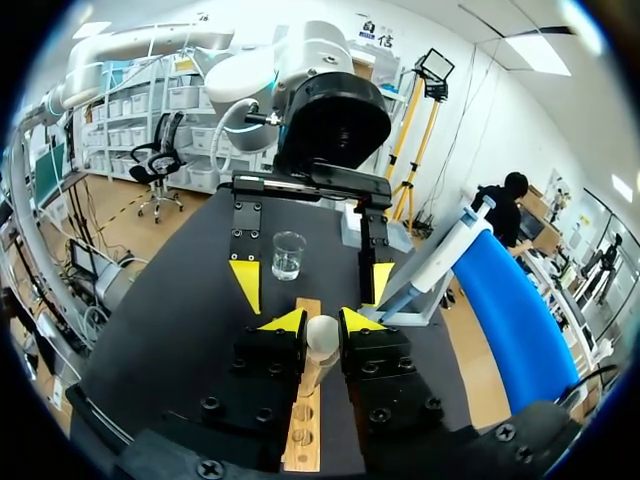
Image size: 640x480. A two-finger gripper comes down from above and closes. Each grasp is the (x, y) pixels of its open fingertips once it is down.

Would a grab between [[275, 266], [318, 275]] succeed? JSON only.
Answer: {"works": false, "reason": "slips"}

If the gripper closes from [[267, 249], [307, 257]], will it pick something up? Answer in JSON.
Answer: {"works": true}

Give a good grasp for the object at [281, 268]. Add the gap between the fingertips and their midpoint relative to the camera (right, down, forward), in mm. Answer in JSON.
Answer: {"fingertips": [[267, 250], [308, 256]], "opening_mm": 84, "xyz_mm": [-72, 38, 418]}

